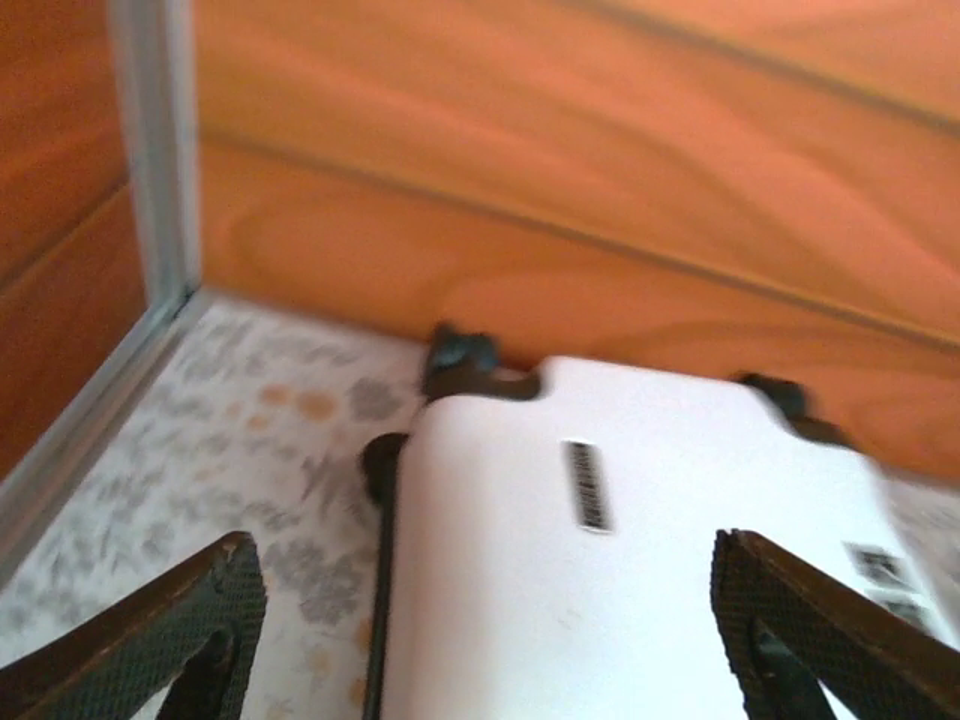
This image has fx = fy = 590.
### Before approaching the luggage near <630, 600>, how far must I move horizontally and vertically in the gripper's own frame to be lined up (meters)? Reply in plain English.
The sideways and vertical offset from the gripper's axis to the luggage near <630, 600> is 0.066 m right and 0.146 m down.

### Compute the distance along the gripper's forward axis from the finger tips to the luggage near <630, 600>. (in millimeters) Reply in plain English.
The approach depth from the fingertips to the luggage near <630, 600> is about 120 mm.

